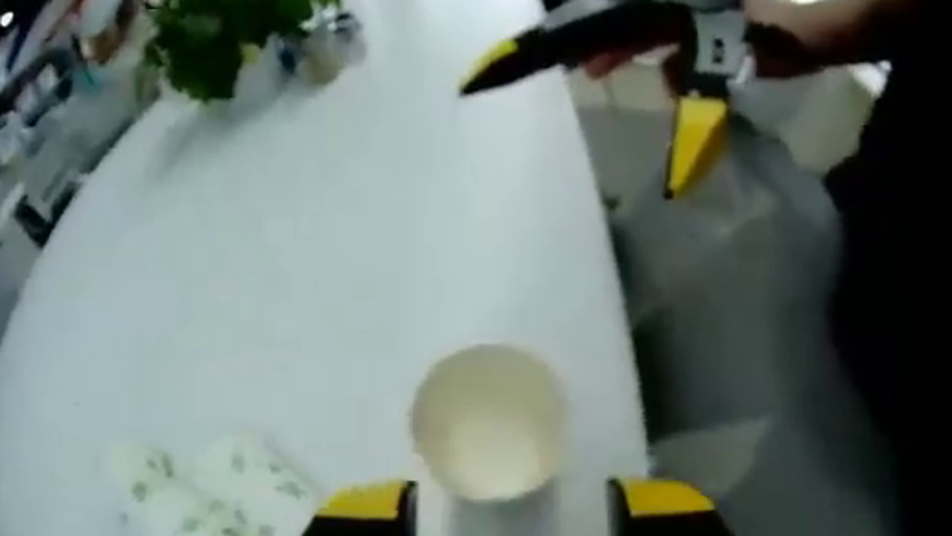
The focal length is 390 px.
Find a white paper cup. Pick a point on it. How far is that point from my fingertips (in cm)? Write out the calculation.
Where the fingertips would meet: pixel (492, 464), depth ~ 12.4 cm
White paper cup: pixel (488, 406), depth ~ 16.3 cm
Ahead = object depth - fingertip depth = 16.3 - 12.4 = 3.9 cm
Right of the fingertips ~ -0.2 cm
Down from the fingertips ~ -1.1 cm
Straight-line distance = sqrt(ahead**2 + right**2 + down**2) = sqrt(3.9**2 + (-0.2)**2 + (-1.1)**2) = 4.1 cm
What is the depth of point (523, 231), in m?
0.35
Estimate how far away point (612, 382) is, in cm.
27.6
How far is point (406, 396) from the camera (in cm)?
27.1
